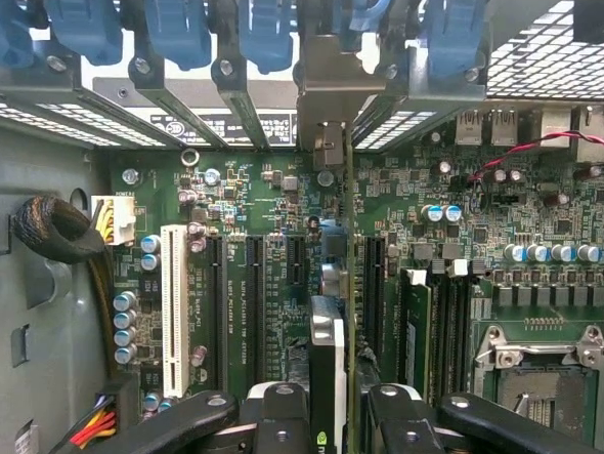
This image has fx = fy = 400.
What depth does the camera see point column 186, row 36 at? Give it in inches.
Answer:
3.4 inches
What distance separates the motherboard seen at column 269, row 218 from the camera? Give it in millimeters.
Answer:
211 millimeters
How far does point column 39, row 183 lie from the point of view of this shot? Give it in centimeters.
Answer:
16.2 centimeters
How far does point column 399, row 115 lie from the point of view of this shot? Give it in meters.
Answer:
0.120 meters
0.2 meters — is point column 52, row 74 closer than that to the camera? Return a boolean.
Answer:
true
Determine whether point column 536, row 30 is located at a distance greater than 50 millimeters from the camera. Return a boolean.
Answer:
true
